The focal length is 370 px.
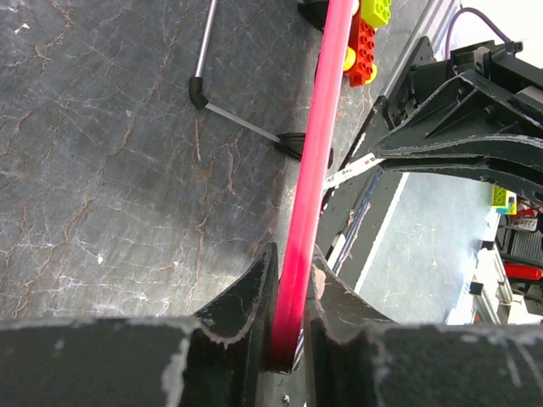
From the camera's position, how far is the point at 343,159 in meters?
0.452

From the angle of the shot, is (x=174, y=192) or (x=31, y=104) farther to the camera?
(x=174, y=192)

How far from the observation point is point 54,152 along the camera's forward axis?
0.241 m

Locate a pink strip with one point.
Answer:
(307, 220)

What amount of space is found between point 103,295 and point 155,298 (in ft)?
0.131

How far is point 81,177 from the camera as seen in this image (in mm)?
251

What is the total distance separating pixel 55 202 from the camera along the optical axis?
0.792 ft

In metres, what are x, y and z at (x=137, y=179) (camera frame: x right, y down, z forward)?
(-0.098, -0.018, 0.278)

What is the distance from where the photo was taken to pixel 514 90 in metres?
0.230

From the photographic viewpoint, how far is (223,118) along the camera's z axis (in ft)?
1.077

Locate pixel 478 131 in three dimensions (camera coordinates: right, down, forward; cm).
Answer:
(13.8, -4.8, 23.5)

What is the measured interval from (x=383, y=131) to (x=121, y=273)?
392 mm

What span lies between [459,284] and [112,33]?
738 millimetres

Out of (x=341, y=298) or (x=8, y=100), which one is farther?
(x=8, y=100)

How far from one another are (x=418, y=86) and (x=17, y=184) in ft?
1.681

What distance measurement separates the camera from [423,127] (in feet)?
0.853

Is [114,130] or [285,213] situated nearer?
[114,130]

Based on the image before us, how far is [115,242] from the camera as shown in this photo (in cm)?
26.8
